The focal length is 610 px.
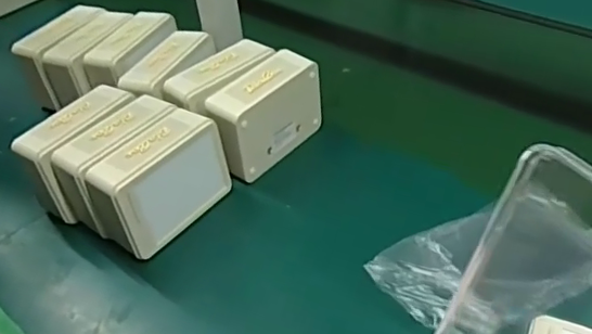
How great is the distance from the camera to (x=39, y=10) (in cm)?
113.6

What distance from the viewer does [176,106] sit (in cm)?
66.4

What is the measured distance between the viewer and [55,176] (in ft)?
2.072

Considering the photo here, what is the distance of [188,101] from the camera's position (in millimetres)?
680

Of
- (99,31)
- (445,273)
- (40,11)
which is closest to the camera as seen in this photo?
(445,273)

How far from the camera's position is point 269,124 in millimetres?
694

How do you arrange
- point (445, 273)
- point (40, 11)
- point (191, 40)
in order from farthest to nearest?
point (40, 11), point (191, 40), point (445, 273)

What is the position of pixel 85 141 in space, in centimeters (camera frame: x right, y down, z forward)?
(-21.8, -2.6, 62.7)

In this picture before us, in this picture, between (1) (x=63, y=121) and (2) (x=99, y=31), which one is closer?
(1) (x=63, y=121)

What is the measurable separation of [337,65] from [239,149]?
305mm

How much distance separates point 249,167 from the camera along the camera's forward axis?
69.8cm

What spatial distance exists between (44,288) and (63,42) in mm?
344

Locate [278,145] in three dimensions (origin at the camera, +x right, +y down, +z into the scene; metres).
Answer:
(-0.021, -0.025, 0.721)

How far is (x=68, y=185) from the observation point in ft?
2.091

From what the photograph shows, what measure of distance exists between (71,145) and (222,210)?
176 millimetres

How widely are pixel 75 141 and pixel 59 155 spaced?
0.071 ft

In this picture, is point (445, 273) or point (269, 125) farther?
point (269, 125)

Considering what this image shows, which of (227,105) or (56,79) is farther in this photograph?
(56,79)

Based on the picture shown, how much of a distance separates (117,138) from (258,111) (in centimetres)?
15.3

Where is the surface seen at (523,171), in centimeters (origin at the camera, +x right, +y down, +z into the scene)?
(8.2, 0.2, 22.0)

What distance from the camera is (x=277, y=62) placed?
2.305 ft

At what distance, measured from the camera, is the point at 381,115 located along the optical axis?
829 millimetres

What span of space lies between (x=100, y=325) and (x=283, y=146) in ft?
0.940
